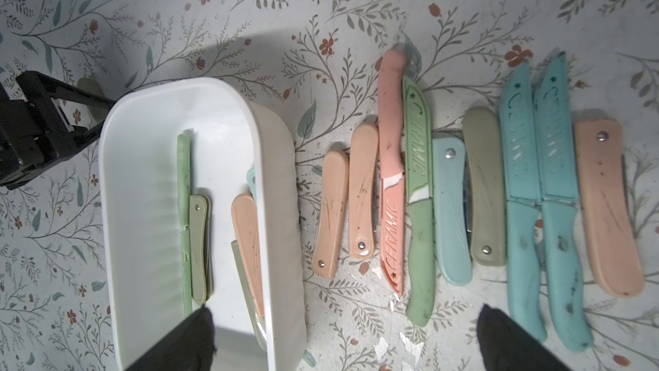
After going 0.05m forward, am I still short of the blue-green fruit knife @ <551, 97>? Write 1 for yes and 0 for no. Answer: 1
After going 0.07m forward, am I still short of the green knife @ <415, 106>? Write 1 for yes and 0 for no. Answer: 1
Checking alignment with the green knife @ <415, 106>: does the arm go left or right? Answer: Right for the green knife @ <415, 106>.
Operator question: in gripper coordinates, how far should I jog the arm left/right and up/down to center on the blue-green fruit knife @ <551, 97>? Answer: To center the blue-green fruit knife @ <551, 97> on the tool axis, the gripper moves 12.3cm right and 4.9cm up.
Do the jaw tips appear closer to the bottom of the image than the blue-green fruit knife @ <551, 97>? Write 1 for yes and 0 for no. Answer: 1.
